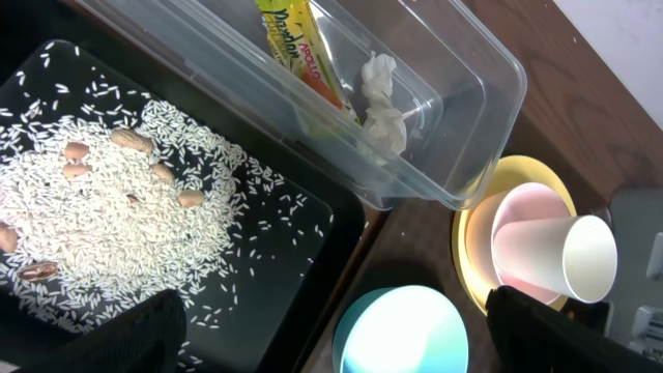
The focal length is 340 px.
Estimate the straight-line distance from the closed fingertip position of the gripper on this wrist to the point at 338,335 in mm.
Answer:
202

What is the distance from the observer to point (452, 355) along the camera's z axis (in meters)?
0.290

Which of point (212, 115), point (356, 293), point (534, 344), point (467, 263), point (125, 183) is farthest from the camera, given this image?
point (467, 263)

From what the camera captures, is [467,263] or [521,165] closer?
[467,263]

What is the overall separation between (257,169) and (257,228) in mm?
48

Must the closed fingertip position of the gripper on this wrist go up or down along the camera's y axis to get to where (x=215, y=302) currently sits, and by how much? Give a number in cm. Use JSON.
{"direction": "down", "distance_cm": 5.4}

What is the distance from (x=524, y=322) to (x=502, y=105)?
0.734ft

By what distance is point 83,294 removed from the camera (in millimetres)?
224

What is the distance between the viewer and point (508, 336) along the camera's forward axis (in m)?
0.087

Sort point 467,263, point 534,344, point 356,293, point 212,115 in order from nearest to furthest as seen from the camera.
point 534,344, point 212,115, point 356,293, point 467,263

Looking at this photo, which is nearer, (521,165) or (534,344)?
(534,344)

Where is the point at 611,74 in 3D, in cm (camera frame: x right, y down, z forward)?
(40.3, -16.5, 48.4)

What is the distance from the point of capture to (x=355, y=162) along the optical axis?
0.259 metres

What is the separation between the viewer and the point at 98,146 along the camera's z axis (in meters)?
0.231

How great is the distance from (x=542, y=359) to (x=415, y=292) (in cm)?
21.6

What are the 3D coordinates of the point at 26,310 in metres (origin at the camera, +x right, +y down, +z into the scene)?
(-0.195, 0.078, 0.211)

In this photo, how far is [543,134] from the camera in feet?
1.315

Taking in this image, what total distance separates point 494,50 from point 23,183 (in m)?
0.338

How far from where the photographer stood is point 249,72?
19.9 cm

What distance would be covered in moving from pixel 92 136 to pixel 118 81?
0.143 ft

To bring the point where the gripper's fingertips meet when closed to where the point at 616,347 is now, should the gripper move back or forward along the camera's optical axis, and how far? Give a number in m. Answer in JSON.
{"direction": "back", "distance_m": 0.035}

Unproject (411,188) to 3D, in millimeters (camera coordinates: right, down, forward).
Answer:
(55, 0, 240)

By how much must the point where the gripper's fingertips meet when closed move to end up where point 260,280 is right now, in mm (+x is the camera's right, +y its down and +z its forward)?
(-58, 41, 174)

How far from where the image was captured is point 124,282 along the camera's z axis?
9.15 inches

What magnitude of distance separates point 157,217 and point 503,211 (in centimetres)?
32.9

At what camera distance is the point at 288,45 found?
271 mm
